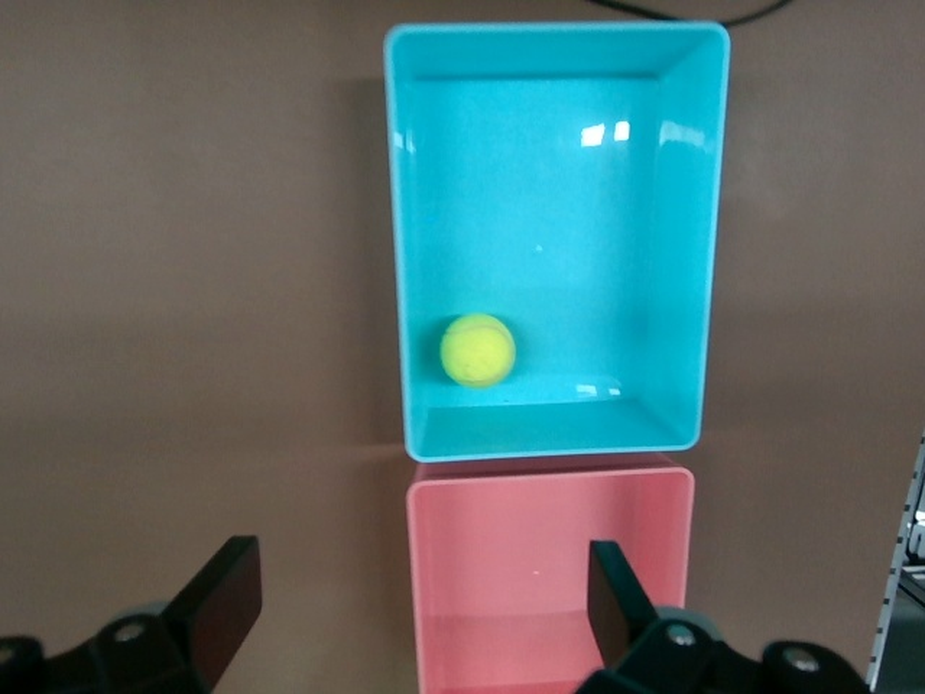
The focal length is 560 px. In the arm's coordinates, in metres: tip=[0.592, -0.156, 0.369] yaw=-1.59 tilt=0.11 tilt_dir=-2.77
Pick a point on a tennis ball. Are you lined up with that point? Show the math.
Tennis ball: at (477, 346)
Going straight down, the gripper lands at: (433, 330)
Error right in the image ≈ 0.037 m
Error up in the image ≈ -0.005 m
Image right, in the arm's axes = (cos(yaw), sin(yaw)) = (cos(-1.59), sin(-1.59)) = (-0.019, -1.000)
Image up, in the arm's axes = (-sin(yaw), cos(yaw)) = (1.000, -0.019)
Move = error right × image right + error up × image up = 0.037 × (-0.019, -1.000) + (-0.005) × (1.000, -0.019) = (-0.006, -0.037) m
Target = tip + move = (0.592, -0.156) + (-0.006, -0.037) = (0.586, -0.193) m
Length of the move = √((-0.006)² + (-0.037)²) = 0.037 m
Lined up (within 0.02 m)? 0.037 ≥ 0.02, so no
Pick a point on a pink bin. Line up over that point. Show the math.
Pink bin: at (499, 541)
Going straight down, the gripper lands at: (433, 330)
Error right in the image ≈ 0.060 m
Error up in the image ≈ -0.222 m
Image right, in the arm's axes = (cos(yaw), sin(yaw)) = (cos(-1.59), sin(-1.59)) = (-0.019, -1.000)
Image up, in the arm's axes = (-sin(yaw), cos(yaw)) = (1.000, -0.019)
Move = error right × image right + error up × image up = 0.060 × (-0.019, -1.000) + (-0.222) × (1.000, -0.019) = (-0.223, -0.056) m
Target = tip + move = (0.592, -0.156) + (-0.223, -0.056) = (0.369, -0.212) m
Length of the move = √((-0.223)² + (-0.056)²) = 0.230 m
Lined up to begin with (within 0.02 m)? 0.230 ≥ 0.02, so no
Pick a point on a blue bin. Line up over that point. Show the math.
Blue bin: at (557, 148)
Going straight down, the gripper lands at: (433, 330)
Error right in the image ≈ 0.110 m
Error up in the image ≈ 0.158 m
Image right, in the arm's axes = (cos(yaw), sin(yaw)) = (cos(-1.59), sin(-1.59)) = (-0.019, -1.000)
Image up, in the arm's axes = (-sin(yaw), cos(yaw)) = (1.000, -0.019)
Move = error right × image right + error up × image up = 0.110 × (-0.019, -1.000) + 0.158 × (1.000, -0.019) = (0.156, -0.113) m
Target = tip + move = (0.592, -0.156) + (0.156, -0.113) = (0.748, -0.269) m
Length of the move = √(0.156² + (-0.113)²) = 0.193 m
Lined up to begin with (within 0.02 m)? 0.193 ≥ 0.02, so no
